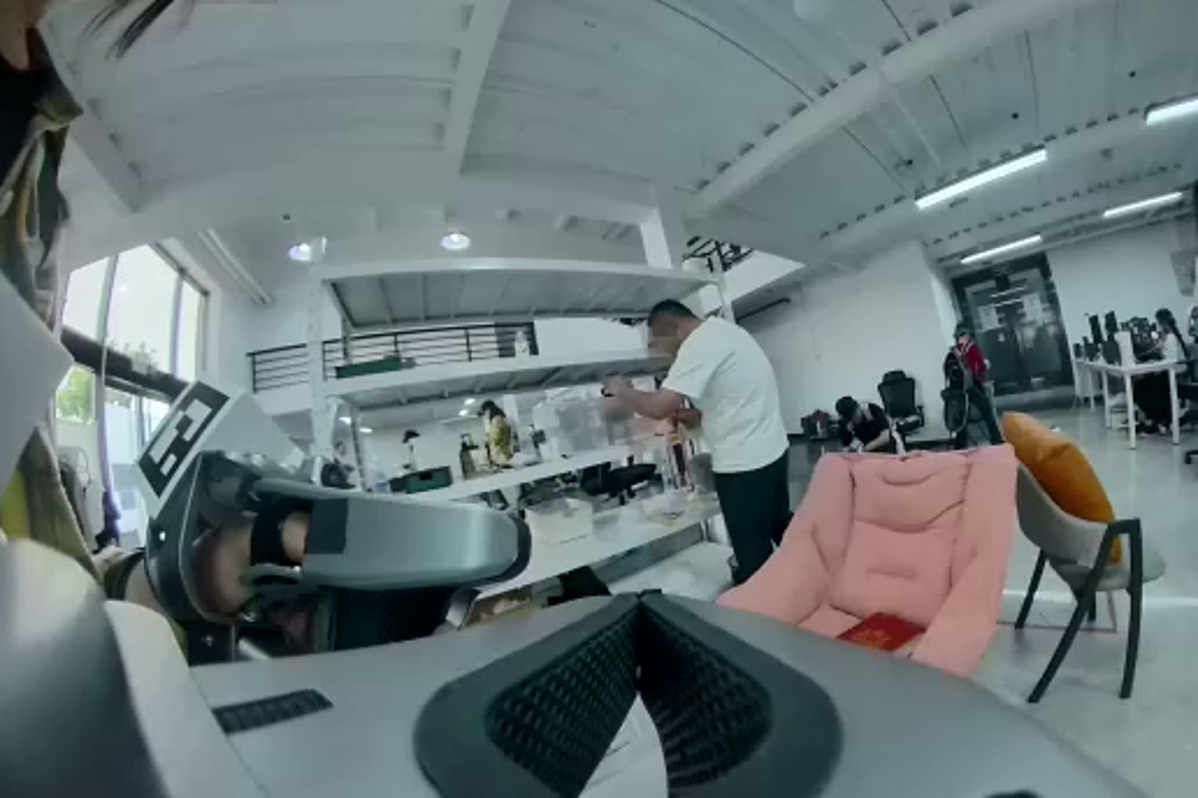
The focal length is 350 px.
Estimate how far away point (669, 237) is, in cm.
240.0
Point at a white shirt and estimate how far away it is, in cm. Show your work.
Pixel: (723, 370)
Endpoints: (693, 333), (769, 463)
Size in pixels = sqrt((769 - 693)^2 + (463 - 333)^2) = 151 px
Real size: about 63.1 cm
Depth = focal length * real size / size in pixels = 350 * 63.1 / 151 = 146.3 cm
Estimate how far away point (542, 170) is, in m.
1.958
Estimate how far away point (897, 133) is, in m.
1.961
